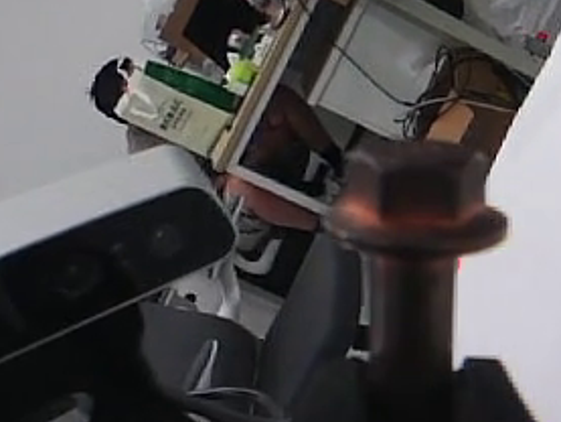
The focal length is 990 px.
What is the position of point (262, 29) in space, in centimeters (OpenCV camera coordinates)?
(-5.4, -52.3, 286.2)

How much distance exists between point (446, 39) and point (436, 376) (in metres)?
2.34

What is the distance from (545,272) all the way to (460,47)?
1.91m

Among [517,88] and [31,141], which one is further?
[31,141]

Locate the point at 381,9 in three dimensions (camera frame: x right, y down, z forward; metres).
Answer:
(0.254, -0.511, 2.478)

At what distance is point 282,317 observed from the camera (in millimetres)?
2523

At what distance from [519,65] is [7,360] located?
7.107 ft

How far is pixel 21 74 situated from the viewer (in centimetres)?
364.4

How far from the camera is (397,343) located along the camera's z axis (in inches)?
4.06

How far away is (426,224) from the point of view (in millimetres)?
99

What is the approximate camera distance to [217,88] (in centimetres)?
287.7

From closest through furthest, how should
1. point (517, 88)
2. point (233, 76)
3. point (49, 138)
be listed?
1. point (517, 88)
2. point (233, 76)
3. point (49, 138)

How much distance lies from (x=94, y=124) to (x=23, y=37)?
1.273ft

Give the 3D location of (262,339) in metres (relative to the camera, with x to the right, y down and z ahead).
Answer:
(-0.045, 0.337, 2.685)

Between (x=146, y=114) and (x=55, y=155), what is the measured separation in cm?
94.0

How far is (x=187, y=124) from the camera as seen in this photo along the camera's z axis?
285.3cm

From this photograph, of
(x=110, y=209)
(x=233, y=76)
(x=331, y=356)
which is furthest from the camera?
(x=233, y=76)

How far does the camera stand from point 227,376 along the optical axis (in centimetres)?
221.0

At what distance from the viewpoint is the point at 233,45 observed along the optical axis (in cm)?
283.4

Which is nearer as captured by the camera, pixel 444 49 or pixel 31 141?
pixel 444 49

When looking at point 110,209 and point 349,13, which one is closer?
point 110,209

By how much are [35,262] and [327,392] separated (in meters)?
0.10

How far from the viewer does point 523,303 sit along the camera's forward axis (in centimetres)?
56.2
